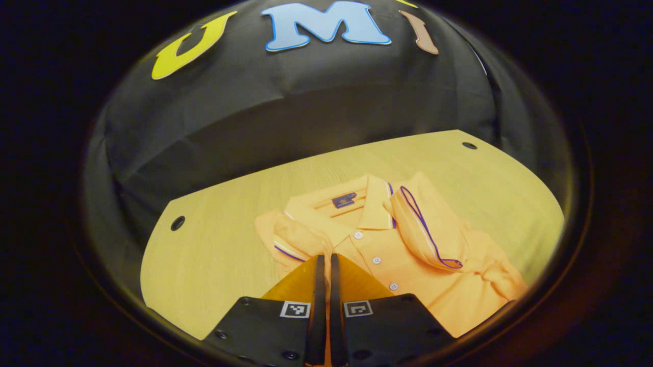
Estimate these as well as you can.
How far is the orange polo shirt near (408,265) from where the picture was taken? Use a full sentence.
The z-distance from the camera to the orange polo shirt near (408,265) is 15.0 centimeters.

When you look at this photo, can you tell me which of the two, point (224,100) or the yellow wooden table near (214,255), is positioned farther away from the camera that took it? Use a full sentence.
In terms of distance to the camera, between point (224,100) and the yellow wooden table near (214,255) the larger belongs to point (224,100).

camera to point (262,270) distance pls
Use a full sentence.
The range from the camera to point (262,270) is 17.8 centimeters.

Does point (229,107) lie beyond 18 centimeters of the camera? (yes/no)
yes

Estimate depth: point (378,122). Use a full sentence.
The range from the camera to point (378,122) is 43.9 centimeters.

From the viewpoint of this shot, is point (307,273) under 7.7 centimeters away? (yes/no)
no

